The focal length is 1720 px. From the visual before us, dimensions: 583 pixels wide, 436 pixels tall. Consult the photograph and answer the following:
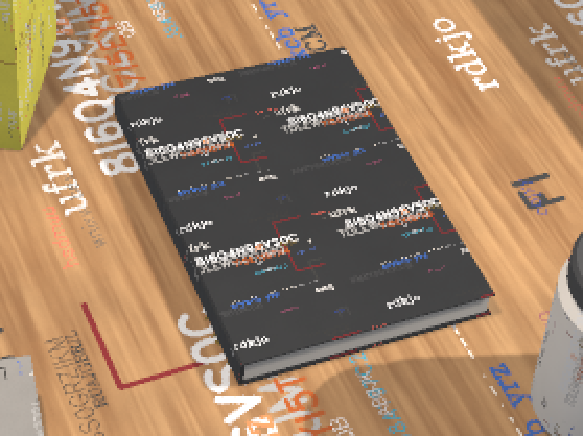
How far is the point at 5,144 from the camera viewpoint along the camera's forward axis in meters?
0.886

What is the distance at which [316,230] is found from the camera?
2.764 feet

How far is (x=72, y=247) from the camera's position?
0.846m

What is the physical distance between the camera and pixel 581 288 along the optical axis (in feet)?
2.345

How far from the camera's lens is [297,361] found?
0.802 meters

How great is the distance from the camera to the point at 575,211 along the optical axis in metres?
0.882
